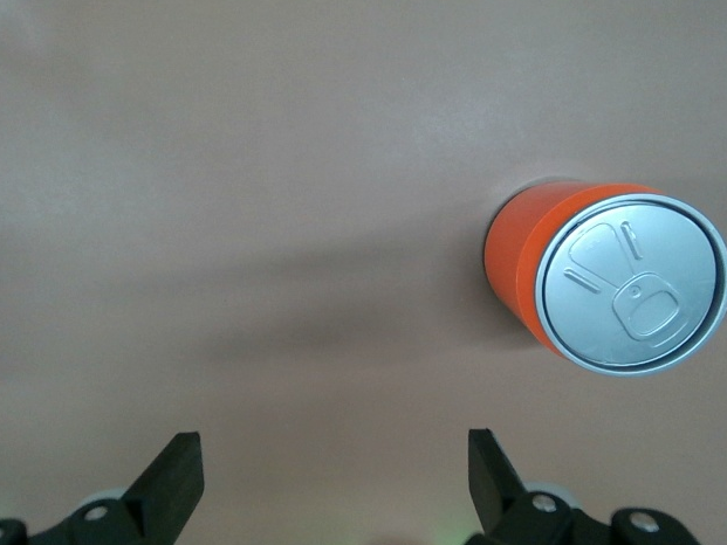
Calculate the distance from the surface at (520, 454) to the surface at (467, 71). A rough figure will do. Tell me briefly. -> Looks like 530 mm.
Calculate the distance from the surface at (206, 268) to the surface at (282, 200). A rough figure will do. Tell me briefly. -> Looks like 146 mm.
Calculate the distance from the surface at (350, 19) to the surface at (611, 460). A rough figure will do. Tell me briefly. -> Looks like 695 mm.
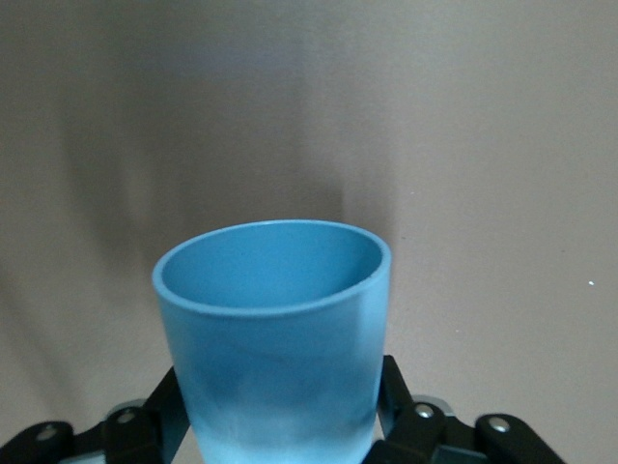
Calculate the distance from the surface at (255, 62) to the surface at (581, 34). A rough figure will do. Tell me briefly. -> Looks like 155 mm.
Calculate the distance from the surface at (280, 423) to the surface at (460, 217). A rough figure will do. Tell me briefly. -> Looks like 131 mm.
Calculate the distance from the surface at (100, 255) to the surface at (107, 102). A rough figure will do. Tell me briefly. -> Looks like 71 mm.
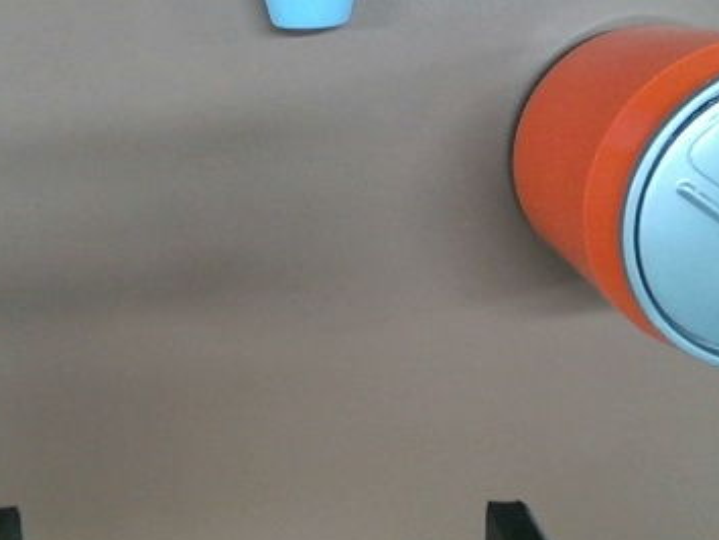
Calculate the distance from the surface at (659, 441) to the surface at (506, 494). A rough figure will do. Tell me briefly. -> Looks like 133 mm.
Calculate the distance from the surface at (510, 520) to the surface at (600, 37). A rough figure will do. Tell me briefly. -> Looks like 472 mm.
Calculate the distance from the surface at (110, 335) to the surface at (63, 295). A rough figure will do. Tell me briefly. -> Looks like 49 mm.
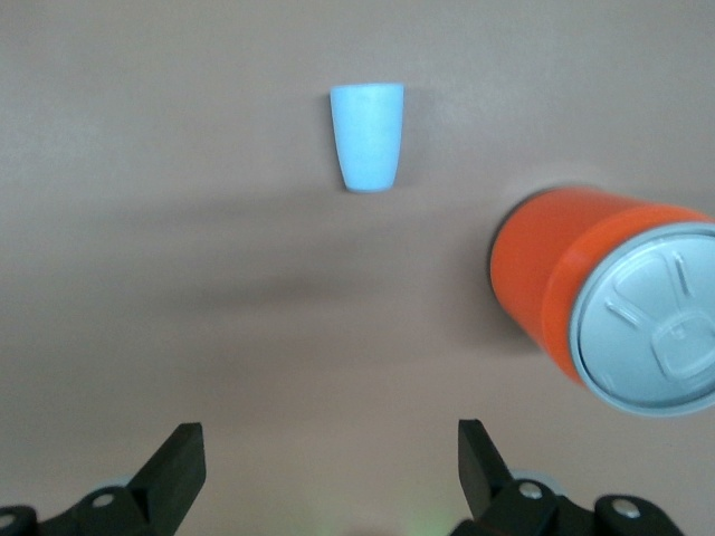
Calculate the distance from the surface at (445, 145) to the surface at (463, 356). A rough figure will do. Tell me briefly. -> Looks like 273 mm.
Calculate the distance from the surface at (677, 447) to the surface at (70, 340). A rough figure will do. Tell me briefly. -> Looks like 855 mm.
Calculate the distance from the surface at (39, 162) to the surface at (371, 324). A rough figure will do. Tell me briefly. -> Looks like 442 mm.
